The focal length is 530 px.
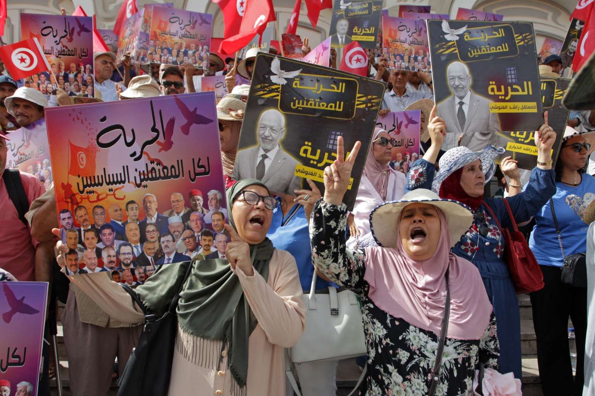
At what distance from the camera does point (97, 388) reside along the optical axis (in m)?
3.18

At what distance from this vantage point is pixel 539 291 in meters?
3.95

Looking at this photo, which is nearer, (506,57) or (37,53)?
(506,57)

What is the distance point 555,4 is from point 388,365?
1545 centimetres

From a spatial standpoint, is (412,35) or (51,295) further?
(412,35)

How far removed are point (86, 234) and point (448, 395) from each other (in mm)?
1793

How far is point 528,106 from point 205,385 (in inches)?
113

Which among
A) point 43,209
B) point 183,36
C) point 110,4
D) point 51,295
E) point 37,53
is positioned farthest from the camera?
point 110,4

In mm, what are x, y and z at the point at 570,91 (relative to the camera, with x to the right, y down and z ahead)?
(505, -197, 980)

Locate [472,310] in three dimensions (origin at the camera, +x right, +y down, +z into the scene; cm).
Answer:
(85, 55, 257)

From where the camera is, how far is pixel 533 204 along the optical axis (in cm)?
350

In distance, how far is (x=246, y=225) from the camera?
8.48 ft

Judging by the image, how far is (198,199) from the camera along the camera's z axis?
2361 millimetres

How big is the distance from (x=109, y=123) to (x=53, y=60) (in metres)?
3.40

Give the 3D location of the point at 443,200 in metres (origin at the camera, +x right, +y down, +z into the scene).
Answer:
(0.73, 0.01, 2.65)

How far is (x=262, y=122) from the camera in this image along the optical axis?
2.92 m

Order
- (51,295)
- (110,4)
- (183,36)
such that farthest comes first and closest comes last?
(110,4) > (183,36) > (51,295)

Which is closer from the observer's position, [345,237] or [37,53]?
[345,237]

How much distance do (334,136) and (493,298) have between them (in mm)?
1418

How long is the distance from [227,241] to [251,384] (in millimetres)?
679

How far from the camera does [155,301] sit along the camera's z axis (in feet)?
8.43

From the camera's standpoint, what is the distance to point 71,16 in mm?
5188

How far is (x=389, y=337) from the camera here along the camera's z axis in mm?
2551
